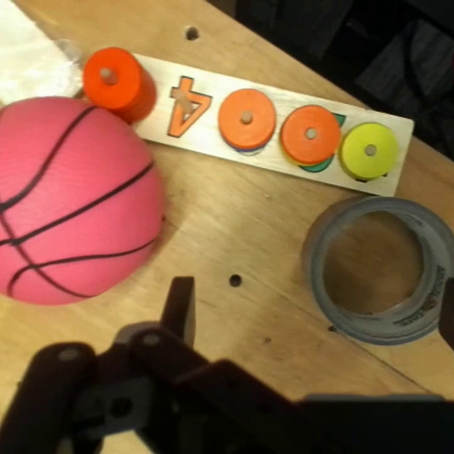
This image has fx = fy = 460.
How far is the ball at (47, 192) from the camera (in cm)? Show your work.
Physical size ≈ 10.9 cm
Edge pixels: (9, 104), (91, 296)
Size in the image = √((91 - 9)² + (296 - 104)²) = 209 px
Depth = focal length · physical size / size in the image = 460 · 10.9 / 209 = 24.0 cm
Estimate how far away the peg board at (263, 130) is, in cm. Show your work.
Physical size ≈ 5.3 cm
Edge pixels: (255, 166), (274, 87)
Size in the image = √((274 - 255)² + (166 - 87)²) = 81 px
Depth = focal length · physical size / size in the image = 460 · 5.3 / 81 = 30.1 cm
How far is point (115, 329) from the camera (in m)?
0.338
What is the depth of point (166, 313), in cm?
13.2
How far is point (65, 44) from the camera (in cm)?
29.9
